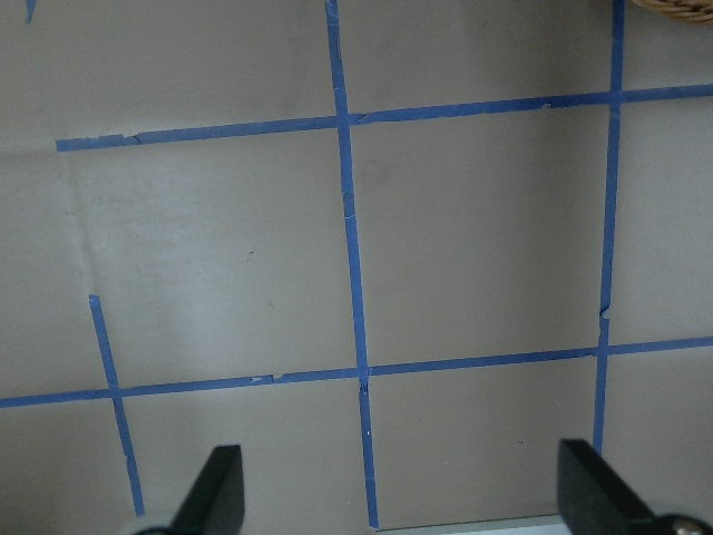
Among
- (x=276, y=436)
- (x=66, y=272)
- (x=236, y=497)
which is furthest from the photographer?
(x=276, y=436)

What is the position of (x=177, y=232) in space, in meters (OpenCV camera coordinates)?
(-0.164, -0.032, 0.469)

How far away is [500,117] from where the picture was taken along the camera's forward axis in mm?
447

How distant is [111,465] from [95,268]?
21.2cm

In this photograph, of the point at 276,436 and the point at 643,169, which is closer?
the point at 643,169

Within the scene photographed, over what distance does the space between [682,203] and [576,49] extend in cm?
17.2

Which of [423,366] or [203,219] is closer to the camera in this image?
[203,219]

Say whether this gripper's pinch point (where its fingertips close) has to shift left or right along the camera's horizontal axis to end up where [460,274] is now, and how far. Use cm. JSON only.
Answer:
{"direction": "right", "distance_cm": 8.3}

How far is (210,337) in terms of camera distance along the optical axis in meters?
0.497

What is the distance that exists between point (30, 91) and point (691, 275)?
0.615 metres

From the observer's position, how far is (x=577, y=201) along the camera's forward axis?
468mm

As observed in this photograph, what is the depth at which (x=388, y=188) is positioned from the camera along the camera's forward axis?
462 millimetres

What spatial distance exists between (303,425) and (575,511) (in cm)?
41.9

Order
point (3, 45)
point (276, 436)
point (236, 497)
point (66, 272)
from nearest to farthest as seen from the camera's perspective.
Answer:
point (236, 497), point (3, 45), point (66, 272), point (276, 436)

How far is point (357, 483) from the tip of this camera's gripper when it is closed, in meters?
0.421

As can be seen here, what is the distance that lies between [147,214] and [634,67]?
1.447 feet

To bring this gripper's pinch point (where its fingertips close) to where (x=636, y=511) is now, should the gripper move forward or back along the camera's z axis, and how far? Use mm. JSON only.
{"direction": "back", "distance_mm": 50}

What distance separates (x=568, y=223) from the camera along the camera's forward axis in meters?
0.474

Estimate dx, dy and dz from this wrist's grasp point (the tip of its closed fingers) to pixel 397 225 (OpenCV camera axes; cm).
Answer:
(2.3, -9.6, 31.1)

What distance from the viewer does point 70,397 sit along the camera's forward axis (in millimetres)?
511

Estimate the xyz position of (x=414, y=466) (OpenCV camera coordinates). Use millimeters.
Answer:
(59, 208, 541)

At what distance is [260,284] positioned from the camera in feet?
1.587

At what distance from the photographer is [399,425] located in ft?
1.731

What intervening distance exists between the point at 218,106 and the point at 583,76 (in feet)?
1.019

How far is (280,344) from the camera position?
0.501 meters

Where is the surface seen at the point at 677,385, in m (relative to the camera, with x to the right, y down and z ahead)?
(0.322, 0.119, 0.521)

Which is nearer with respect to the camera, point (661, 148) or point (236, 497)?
point (236, 497)
